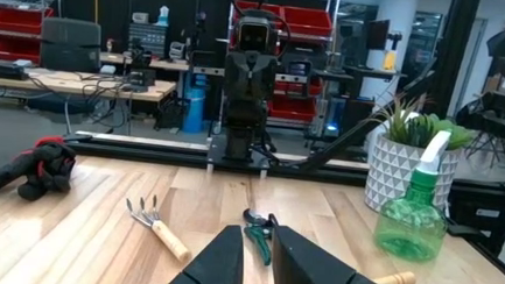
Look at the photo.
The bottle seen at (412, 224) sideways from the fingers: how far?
For the bottle seen at (412, 224): 9.1 inches to the right.
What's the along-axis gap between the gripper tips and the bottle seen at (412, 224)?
Roughly 13.4 inches ahead of the tips.
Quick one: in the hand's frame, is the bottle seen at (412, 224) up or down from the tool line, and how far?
For the arm to point straight at the bottle seen at (412, 224), its up/down shift in the tool frame is 6.4 inches down.
